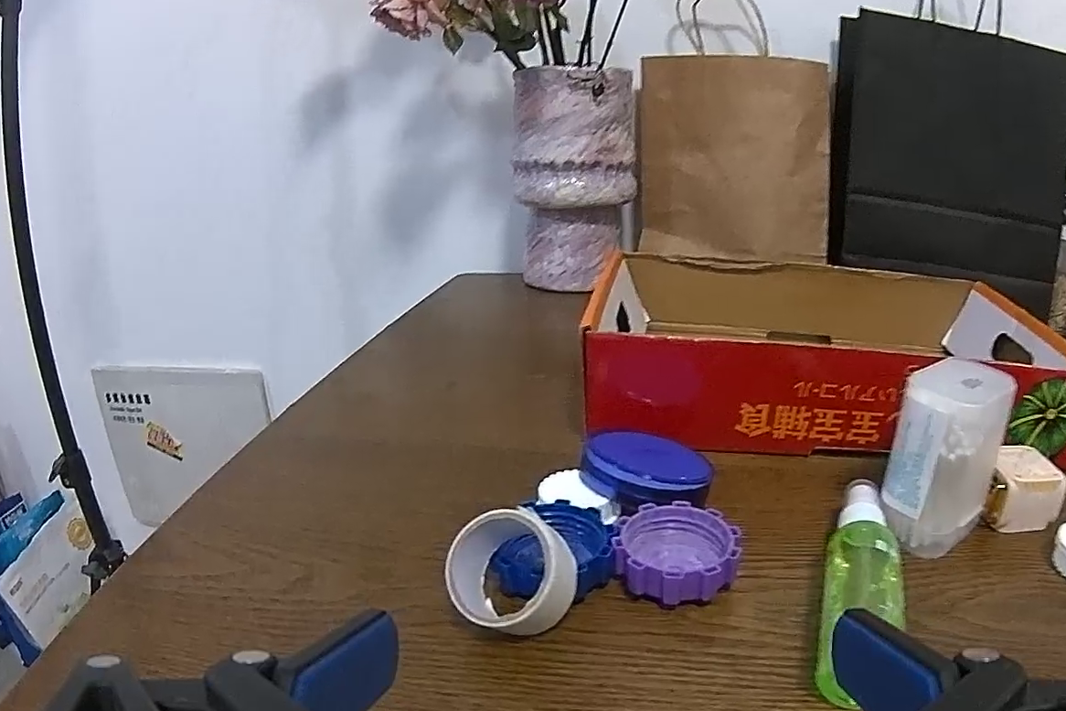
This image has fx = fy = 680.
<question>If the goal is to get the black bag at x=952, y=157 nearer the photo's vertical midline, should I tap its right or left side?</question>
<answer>right</answer>
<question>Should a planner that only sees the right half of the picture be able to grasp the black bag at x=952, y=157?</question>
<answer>yes</answer>
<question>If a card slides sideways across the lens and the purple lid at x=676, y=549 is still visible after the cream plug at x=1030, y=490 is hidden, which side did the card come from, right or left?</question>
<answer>right</answer>
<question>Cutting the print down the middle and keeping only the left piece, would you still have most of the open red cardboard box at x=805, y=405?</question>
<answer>no</answer>
